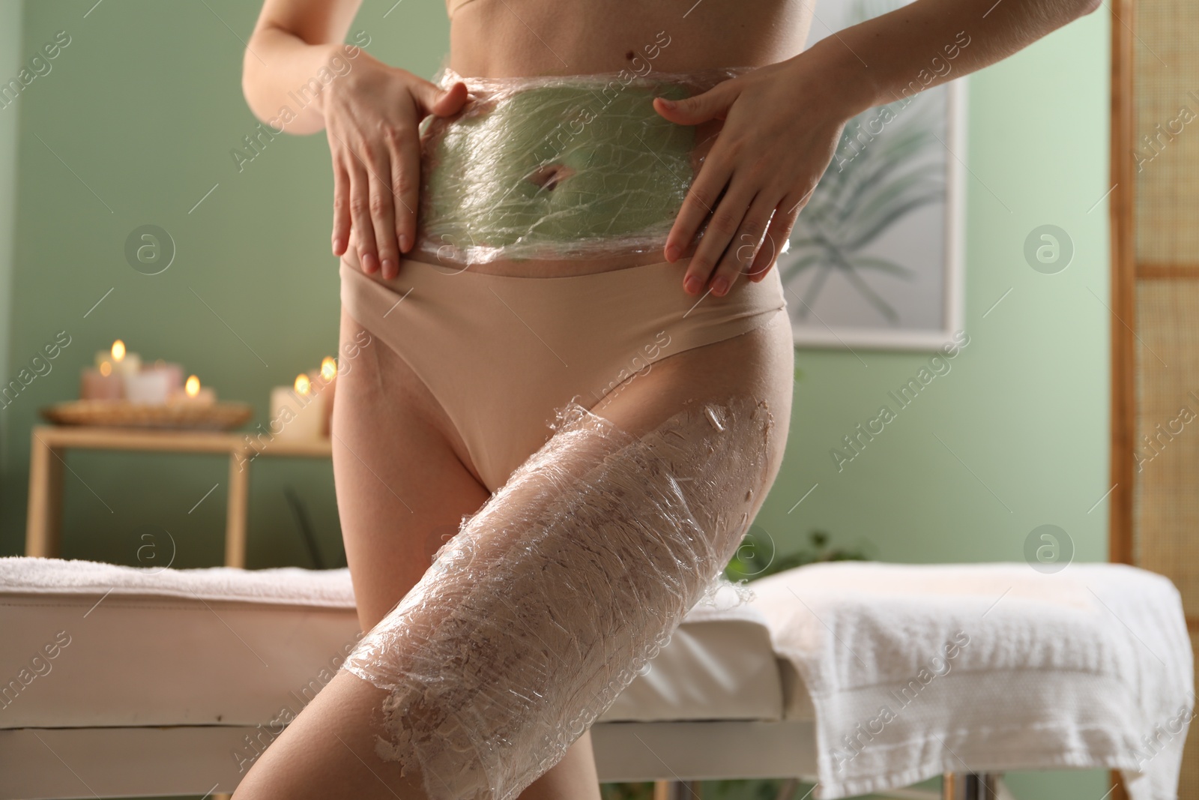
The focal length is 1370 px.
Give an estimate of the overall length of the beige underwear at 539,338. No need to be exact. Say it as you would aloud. thirty centimetres
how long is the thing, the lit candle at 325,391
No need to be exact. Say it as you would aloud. twelve centimetres
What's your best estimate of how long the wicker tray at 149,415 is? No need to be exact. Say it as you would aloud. thirty-one centimetres
